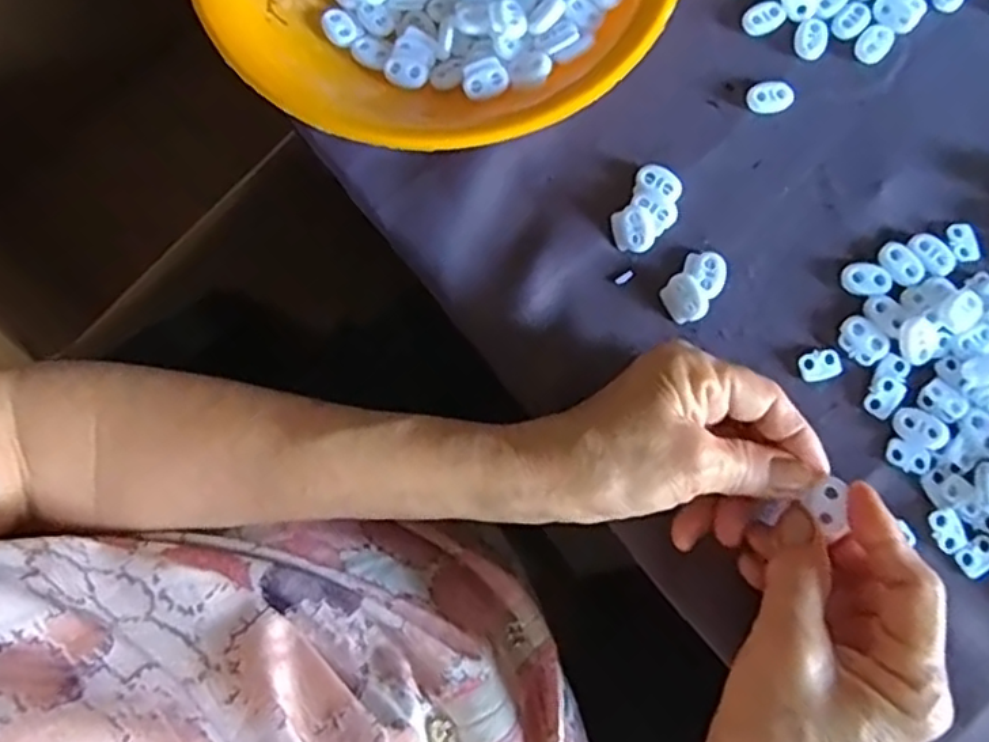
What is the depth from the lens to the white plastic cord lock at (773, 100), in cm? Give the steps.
Edge pixels: (745, 98), (794, 98)
Actual span parallel to the image plane ≈ 2.5 cm
Span in the image = 794 - 745 = 49 px
Focal length ≈ 800 px
Distance = focal length * actual span / span in the image = 800 * 2.5 / 49 = 40.8 cm
